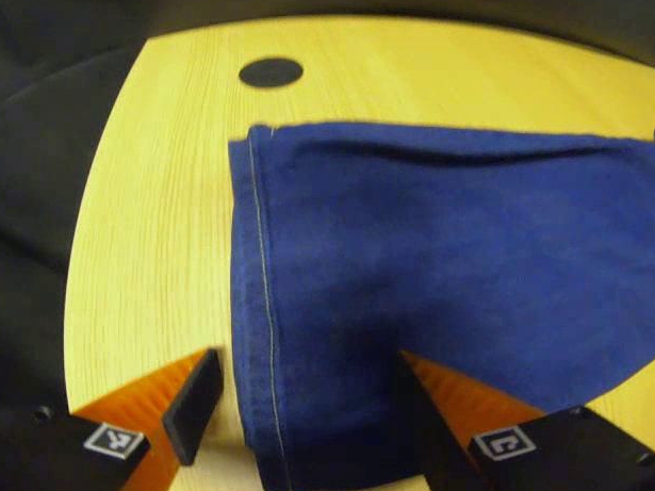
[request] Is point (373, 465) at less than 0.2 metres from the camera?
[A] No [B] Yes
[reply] B
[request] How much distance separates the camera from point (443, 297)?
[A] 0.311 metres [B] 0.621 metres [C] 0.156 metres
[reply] C
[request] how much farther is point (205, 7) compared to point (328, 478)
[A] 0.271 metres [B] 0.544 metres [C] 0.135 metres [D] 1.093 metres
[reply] C
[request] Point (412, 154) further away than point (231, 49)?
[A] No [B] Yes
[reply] A
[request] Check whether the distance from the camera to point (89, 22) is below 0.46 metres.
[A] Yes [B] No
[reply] A
